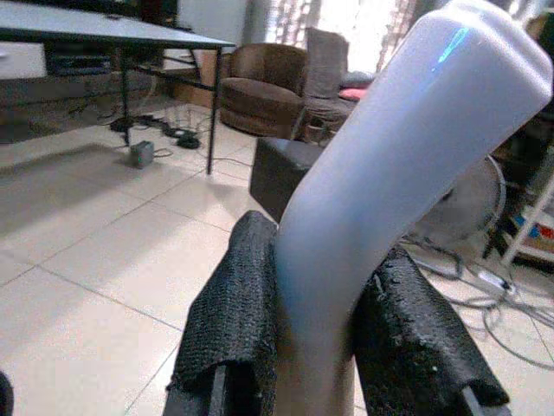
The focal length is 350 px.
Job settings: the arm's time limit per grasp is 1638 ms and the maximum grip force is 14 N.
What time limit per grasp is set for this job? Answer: 1638 ms
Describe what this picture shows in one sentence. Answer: A gripper with black textured fingers holds a bent white object in a room with a tiled floor, a table, a brown armchair and loose cables.
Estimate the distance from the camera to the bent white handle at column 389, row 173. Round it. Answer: 6 cm.
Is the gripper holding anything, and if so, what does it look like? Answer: The gripper is holding a smooth, pale white, bent object that looks like a handle.
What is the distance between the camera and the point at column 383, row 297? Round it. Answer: 7 cm.
